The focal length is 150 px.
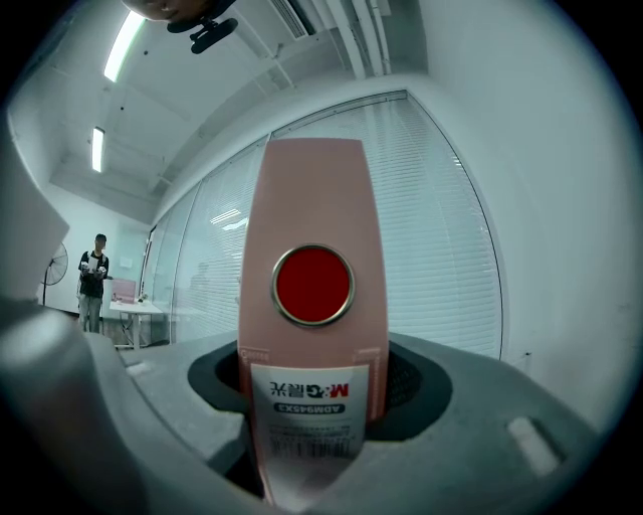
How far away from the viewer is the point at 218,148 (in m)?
1.577

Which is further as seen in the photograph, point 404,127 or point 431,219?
point 404,127

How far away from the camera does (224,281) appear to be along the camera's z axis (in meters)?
0.824

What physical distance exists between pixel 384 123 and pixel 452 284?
866mm

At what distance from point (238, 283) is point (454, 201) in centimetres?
105.5

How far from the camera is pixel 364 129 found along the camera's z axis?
2.284 ft

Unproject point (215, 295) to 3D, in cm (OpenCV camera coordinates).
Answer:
(-63.7, 27.1, 83.4)

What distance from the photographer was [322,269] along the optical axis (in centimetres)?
7.3

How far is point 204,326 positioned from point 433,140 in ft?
5.549

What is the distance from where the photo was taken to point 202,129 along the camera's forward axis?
1.632 m

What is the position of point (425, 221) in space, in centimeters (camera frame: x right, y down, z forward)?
(39.1, -11.0, 47.1)

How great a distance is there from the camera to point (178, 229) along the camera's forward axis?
143.3 cm

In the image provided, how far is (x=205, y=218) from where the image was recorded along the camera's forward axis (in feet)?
3.753

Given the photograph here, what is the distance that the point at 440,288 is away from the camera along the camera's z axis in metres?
0.402

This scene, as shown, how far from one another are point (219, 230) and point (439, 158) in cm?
135.3

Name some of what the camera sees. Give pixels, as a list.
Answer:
- person (93, 282)

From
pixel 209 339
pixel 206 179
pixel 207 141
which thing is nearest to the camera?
pixel 209 339

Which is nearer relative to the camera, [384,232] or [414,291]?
[414,291]
